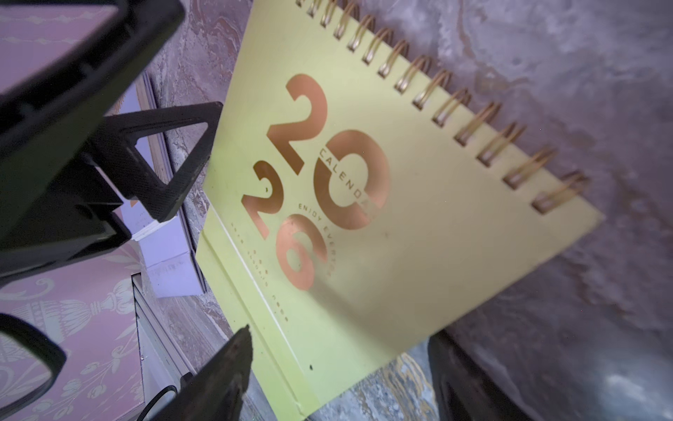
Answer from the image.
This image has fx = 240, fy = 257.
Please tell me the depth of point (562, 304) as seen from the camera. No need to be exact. 7 cm
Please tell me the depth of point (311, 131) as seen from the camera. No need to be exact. 10 cm
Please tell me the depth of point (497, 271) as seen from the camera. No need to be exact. 7 cm
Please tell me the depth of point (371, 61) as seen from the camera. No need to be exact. 9 cm
